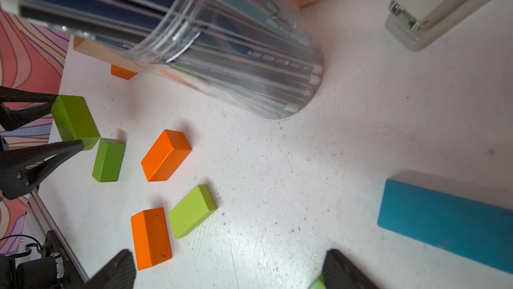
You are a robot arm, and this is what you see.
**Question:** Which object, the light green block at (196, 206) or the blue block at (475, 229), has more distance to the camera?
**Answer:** the light green block

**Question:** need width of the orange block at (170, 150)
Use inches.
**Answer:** around 1.5 in

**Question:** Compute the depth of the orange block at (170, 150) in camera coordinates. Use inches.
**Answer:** around 10.0 in

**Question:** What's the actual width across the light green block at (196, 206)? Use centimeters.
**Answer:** around 3.3 cm

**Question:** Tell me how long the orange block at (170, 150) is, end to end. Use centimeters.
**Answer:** around 6.8 cm

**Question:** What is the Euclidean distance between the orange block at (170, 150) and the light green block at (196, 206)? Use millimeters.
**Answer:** around 66 mm

